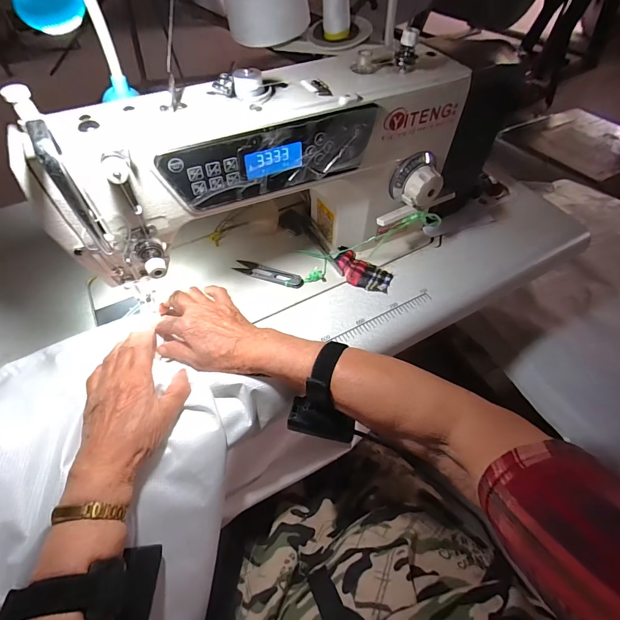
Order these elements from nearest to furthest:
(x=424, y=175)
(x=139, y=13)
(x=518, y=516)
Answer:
(x=518, y=516), (x=424, y=175), (x=139, y=13)

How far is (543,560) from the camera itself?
0.195m

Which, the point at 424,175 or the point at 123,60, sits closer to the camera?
the point at 424,175

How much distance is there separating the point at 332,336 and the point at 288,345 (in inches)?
3.29

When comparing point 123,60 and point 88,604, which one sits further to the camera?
point 123,60

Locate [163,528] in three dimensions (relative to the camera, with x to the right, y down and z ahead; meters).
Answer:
(-0.139, 0.207, 0.329)

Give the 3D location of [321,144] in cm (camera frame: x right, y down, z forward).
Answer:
(1.1, -15.7, 32.8)

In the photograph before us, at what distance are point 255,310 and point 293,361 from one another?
12.2cm

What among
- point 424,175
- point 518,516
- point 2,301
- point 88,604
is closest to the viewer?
point 518,516

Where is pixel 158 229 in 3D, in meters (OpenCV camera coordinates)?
(-0.140, -0.075, 0.321)

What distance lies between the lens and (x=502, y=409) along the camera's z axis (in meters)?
0.275

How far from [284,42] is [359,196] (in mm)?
420

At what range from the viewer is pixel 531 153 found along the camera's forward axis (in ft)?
3.894

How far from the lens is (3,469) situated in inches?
11.92

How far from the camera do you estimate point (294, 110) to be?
0.300m

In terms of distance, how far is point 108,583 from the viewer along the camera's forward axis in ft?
0.820

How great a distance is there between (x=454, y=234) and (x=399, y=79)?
23.1 centimetres

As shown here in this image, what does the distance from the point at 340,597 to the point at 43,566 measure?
0.246m

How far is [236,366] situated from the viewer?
35.3 cm

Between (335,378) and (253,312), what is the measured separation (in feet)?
0.514

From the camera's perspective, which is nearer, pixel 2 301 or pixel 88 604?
pixel 88 604

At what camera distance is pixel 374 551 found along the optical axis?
37.4 centimetres

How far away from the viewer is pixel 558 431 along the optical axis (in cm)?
53.1
